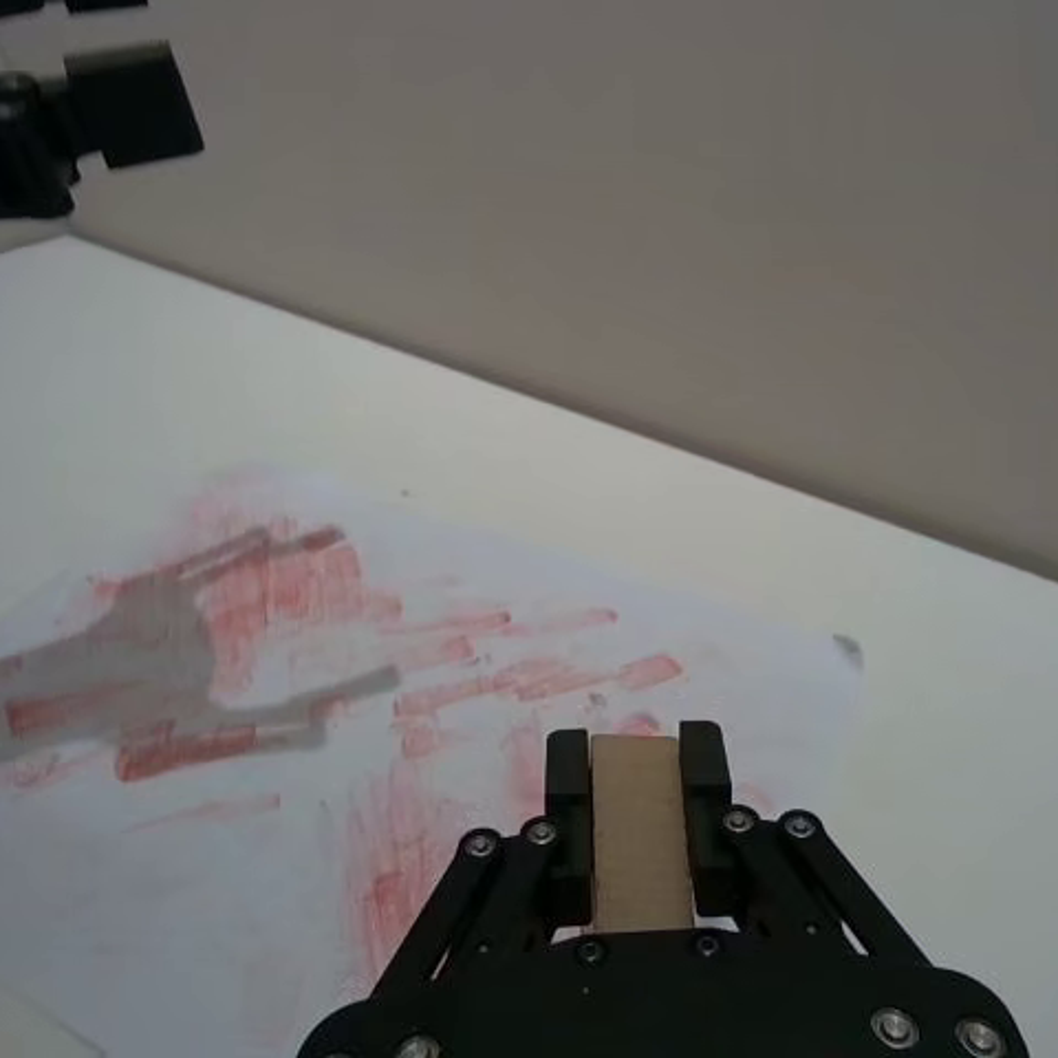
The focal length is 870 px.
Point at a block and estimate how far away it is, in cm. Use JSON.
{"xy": [640, 849], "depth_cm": 15.0}
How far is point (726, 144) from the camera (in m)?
0.322
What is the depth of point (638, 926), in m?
0.141
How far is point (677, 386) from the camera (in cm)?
39.9
